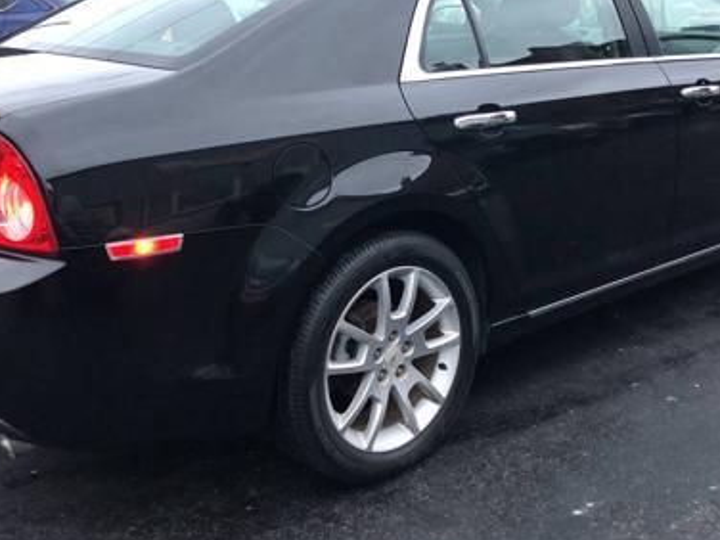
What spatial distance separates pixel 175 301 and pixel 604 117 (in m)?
1.71

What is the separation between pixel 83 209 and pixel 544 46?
5.77 feet

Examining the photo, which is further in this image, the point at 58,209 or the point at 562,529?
the point at 562,529

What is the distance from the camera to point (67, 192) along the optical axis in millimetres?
2410

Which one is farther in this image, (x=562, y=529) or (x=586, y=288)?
(x=586, y=288)

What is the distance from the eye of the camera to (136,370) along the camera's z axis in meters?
2.58

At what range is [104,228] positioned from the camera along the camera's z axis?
2443 millimetres

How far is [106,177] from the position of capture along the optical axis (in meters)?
2.45

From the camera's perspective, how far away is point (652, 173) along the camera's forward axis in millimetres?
3714

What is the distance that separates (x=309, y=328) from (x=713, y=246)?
2077 mm

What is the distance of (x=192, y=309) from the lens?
2.61 meters

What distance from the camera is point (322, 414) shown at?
2.89 meters

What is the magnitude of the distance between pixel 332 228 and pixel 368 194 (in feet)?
0.51

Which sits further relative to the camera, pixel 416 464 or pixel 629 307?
pixel 629 307

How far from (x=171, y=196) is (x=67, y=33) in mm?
1256

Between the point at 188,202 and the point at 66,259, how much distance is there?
0.33 metres

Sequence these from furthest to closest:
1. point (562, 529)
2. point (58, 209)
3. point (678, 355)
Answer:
1. point (678, 355)
2. point (562, 529)
3. point (58, 209)

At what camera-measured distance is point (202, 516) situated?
2977mm

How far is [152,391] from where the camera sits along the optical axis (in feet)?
8.63

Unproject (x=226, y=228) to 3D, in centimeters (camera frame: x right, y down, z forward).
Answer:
(-34, -11, 262)

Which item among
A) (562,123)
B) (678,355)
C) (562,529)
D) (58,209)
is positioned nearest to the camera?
(58,209)

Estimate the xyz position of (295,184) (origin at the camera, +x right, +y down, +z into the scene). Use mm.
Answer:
(-172, -229, 2726)

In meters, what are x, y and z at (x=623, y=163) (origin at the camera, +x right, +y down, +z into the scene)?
(0.94, -0.38, 3.59)
